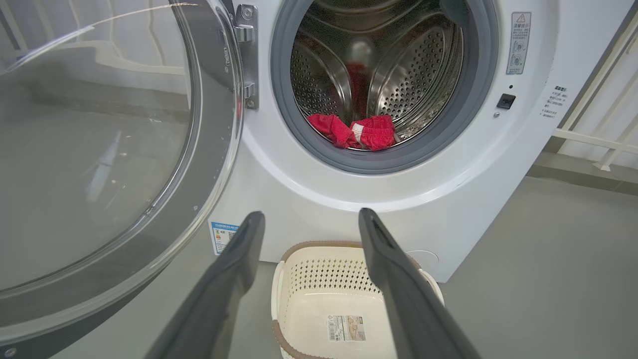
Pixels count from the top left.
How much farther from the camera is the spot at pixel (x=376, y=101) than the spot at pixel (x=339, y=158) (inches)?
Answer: Something like 9.8 in.
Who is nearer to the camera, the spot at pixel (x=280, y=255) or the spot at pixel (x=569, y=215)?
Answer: It looks like the spot at pixel (x=280, y=255) is nearer.
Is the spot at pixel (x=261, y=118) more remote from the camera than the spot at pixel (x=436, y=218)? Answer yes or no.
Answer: no
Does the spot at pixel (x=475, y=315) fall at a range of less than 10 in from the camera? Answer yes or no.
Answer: no
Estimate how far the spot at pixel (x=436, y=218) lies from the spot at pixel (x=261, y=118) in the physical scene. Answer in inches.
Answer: The distance is about 14.5 in.
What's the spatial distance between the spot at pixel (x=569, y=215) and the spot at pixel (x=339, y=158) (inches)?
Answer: Approximately 42.4 in.
